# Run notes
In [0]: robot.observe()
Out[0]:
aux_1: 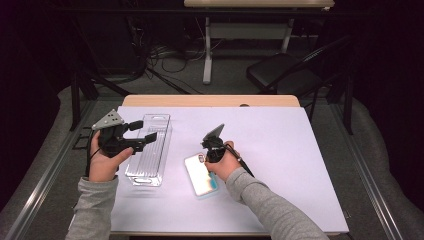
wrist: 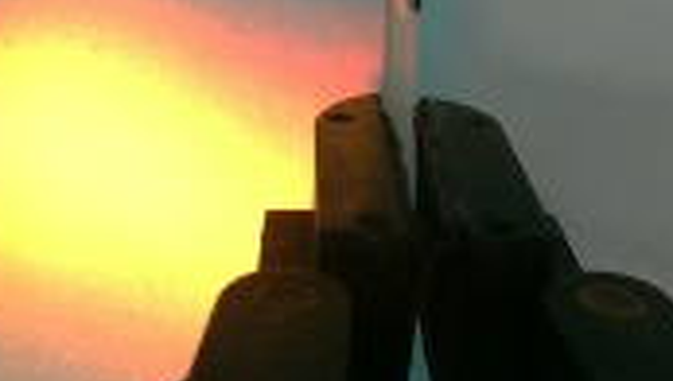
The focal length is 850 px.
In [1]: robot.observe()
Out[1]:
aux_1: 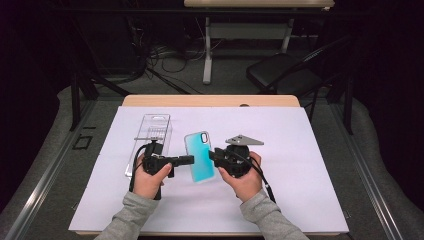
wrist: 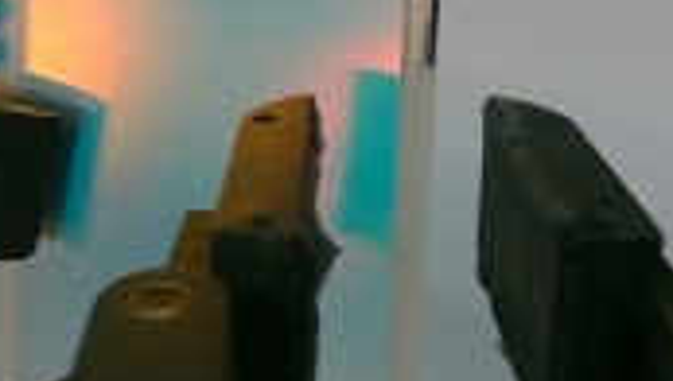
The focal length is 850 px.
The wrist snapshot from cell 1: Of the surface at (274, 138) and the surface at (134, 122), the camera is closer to the surface at (274, 138).
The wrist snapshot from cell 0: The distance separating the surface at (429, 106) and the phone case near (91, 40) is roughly 3.9 cm.
